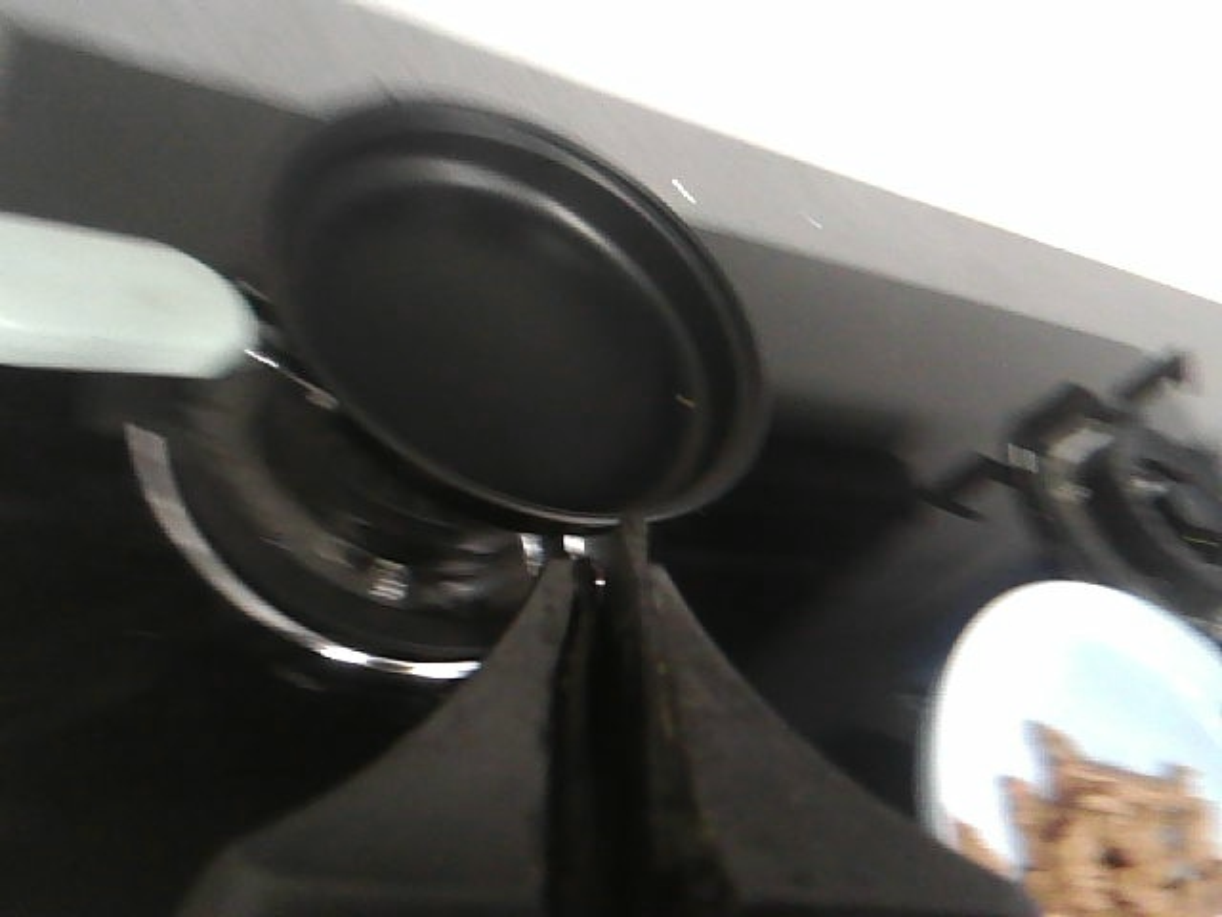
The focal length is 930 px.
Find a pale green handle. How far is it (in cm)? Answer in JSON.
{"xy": [96, 300], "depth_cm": 18.7}
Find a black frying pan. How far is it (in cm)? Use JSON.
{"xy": [510, 314], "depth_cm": 32.5}
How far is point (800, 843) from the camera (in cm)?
6.1
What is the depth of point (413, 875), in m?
0.054
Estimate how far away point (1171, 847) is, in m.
0.319
